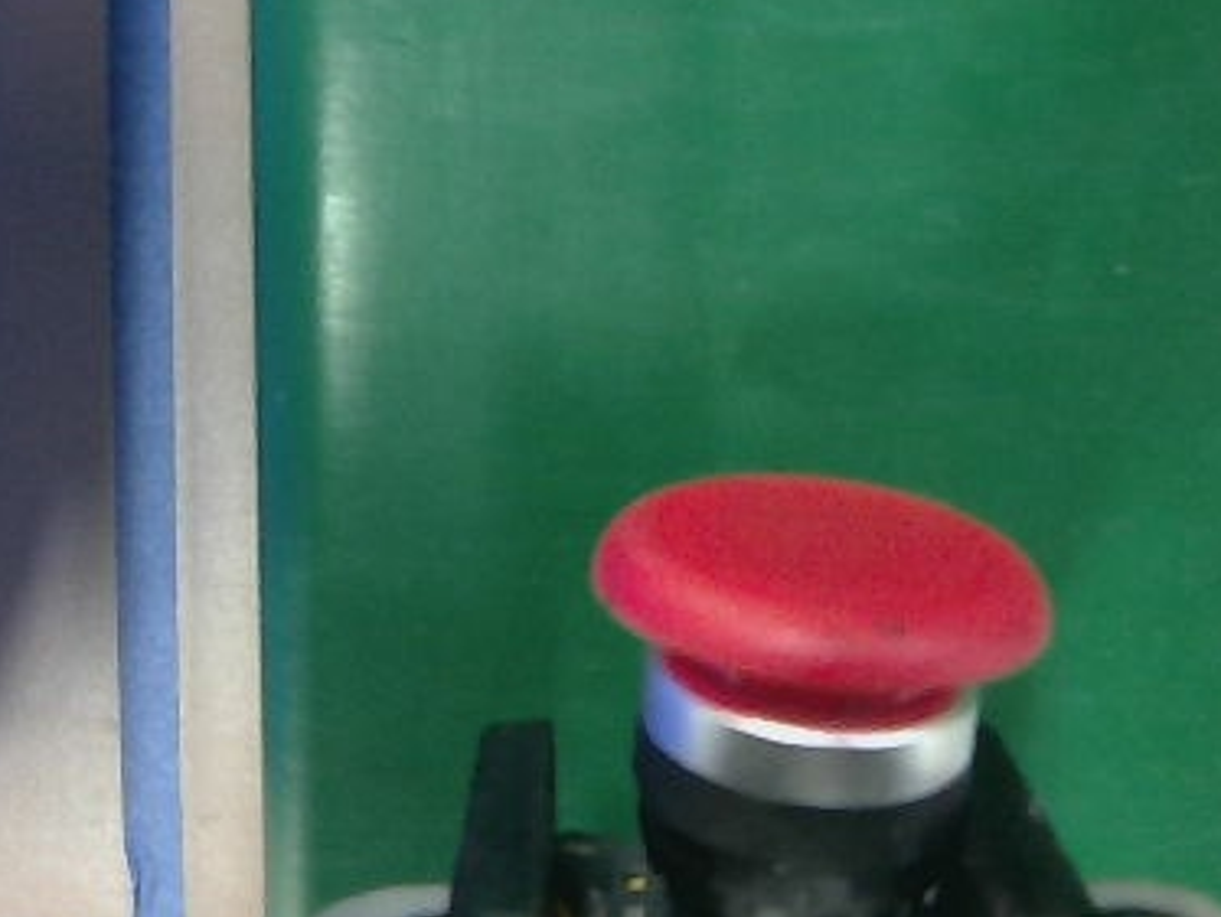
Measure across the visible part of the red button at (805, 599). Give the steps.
Actual size ≈ 4.3 cm
Endpoints: (594, 564), (1045, 639)
Apparent size = sqrt((1045 - 594)^2 + (639 - 564)^2) = 457 px
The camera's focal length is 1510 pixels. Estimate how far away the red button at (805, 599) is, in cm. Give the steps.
Depth = focal length * actual size / apparent size = 1510 * 4.3 / 457 = 14.2 cm
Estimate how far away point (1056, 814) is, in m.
0.19
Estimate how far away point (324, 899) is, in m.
0.19
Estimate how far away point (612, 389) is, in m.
0.18
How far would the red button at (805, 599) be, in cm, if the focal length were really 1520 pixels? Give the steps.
Depth = focal length * actual size / apparent size = 1520 * 4.3 / 457 = 14.3 cm
